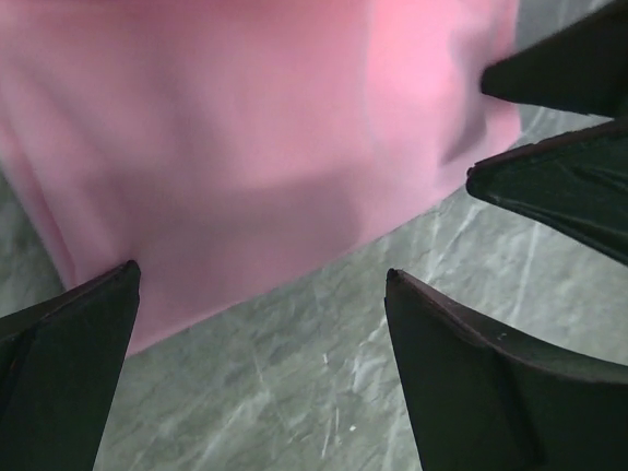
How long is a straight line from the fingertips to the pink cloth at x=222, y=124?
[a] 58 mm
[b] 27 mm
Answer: [a] 58 mm
